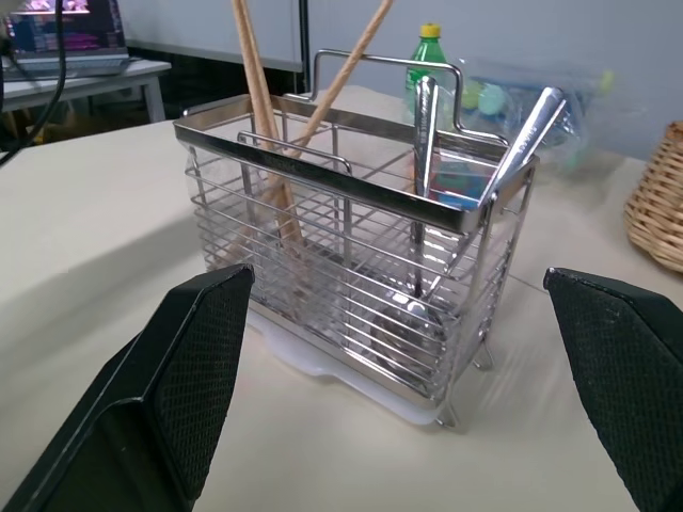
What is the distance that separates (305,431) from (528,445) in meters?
0.125

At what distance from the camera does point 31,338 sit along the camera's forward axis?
11.70 inches

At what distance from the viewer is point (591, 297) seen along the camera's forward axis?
8.2 centimetres

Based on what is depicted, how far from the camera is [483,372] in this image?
10.88 inches

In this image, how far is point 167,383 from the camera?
6.0cm

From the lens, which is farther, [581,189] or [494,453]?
[581,189]

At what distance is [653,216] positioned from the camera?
35.3cm

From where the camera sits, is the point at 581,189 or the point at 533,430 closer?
the point at 533,430

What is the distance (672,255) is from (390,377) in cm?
27.0

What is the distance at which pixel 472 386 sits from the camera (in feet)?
0.878

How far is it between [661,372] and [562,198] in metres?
0.479

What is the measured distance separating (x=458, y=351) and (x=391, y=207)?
92 mm

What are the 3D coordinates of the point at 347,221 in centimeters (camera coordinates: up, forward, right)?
(1.8, 20.9, 0.5)

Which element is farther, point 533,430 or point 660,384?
point 533,430

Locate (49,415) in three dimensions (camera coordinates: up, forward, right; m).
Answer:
(-0.094, 0.246, -0.172)

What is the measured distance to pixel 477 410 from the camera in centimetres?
25.3

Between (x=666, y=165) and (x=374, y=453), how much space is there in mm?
334

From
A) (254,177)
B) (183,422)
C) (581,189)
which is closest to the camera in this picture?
(183,422)

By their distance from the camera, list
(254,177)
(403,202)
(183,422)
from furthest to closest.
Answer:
(254,177) > (403,202) > (183,422)

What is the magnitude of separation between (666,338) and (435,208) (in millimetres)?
113

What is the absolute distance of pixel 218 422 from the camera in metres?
0.077

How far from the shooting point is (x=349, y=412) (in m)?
0.251

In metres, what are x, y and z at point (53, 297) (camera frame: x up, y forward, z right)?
(-0.033, 0.335, -0.230)
